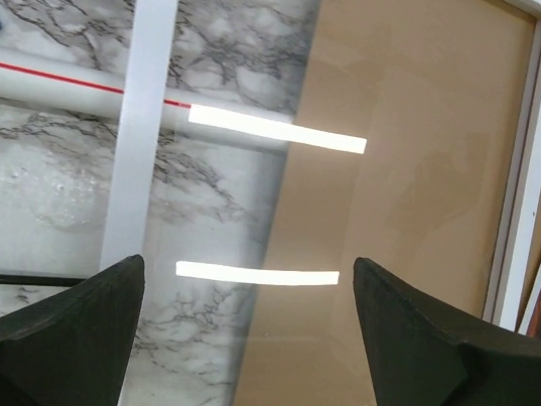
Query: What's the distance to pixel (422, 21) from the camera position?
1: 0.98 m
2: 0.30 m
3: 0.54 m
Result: 2
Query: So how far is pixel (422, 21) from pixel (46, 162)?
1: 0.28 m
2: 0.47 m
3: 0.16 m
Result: 1
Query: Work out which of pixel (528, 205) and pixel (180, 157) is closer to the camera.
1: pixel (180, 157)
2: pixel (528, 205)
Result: 1
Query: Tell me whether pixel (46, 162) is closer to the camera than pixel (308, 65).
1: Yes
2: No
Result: 1
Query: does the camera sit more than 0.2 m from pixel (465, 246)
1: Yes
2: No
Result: 1
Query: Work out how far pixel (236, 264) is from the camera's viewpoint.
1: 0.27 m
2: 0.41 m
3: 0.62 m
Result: 1
